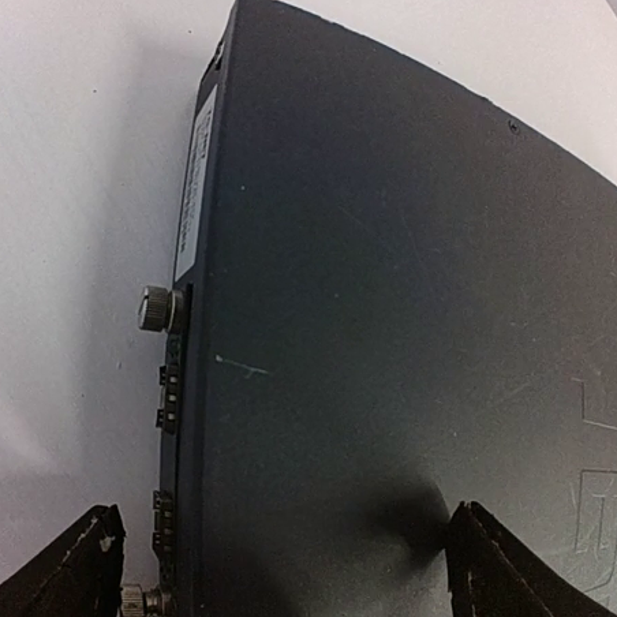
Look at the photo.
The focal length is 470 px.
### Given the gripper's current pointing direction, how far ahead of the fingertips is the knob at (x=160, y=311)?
Roughly 2.4cm ahead of the tips.

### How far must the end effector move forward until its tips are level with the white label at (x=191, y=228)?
The white label is 3.2cm ahead.

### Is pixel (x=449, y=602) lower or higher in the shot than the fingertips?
Pixel (x=449, y=602) is lower in the shot.

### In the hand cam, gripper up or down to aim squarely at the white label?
It's up.

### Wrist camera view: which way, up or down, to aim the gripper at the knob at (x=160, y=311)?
Up, in the camera frame.

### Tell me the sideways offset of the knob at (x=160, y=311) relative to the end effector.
Estimate: 2.7cm left.

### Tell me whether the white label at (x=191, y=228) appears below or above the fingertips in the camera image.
The white label at (x=191, y=228) appears above the fingertips in the camera image.

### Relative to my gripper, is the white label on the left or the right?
Left, I think.

